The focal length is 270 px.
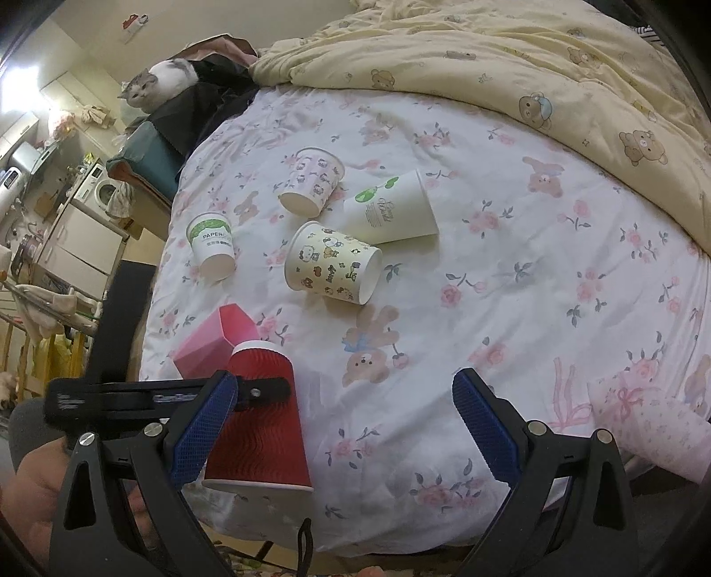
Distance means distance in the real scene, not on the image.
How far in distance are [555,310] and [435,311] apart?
108mm

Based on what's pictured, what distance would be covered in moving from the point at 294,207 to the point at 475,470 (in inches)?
13.00

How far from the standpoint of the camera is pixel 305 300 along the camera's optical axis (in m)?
0.292

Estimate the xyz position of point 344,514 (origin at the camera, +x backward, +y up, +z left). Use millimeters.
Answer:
(-174, -182, 0)

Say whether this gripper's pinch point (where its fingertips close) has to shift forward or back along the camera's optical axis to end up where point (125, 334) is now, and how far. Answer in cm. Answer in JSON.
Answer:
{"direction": "back", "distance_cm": 1.8}

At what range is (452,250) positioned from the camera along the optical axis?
247 millimetres

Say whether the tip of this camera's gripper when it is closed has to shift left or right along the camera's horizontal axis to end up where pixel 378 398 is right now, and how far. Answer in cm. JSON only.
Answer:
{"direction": "right", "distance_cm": 2.6}

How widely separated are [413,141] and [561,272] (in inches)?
10.09

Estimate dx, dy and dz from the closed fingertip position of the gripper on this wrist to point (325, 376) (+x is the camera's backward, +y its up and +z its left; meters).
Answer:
(-0.112, -0.037, 0.019)

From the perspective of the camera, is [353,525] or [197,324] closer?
[353,525]

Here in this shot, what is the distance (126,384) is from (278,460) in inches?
4.25

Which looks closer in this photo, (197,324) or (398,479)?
(398,479)

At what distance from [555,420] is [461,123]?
361 mm

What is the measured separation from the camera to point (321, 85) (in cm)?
50.4

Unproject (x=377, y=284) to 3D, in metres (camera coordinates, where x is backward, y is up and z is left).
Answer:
(-0.263, 0.010, -0.032)

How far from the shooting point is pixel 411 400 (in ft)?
0.644

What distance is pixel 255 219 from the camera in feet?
1.270

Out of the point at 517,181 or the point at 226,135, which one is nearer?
the point at 517,181

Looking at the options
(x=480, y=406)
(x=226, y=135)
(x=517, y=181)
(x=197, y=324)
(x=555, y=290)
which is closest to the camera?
(x=480, y=406)

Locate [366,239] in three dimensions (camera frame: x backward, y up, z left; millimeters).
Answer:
(-256, 54, -21)

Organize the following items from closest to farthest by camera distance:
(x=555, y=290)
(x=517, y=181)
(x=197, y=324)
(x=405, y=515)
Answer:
(x=405, y=515), (x=555, y=290), (x=517, y=181), (x=197, y=324)

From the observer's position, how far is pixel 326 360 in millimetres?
248

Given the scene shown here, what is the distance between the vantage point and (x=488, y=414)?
7.8cm

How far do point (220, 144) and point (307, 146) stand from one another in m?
0.308

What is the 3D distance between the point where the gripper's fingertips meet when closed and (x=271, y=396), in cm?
8.5

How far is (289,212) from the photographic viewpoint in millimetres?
364

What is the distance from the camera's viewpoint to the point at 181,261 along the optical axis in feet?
1.332
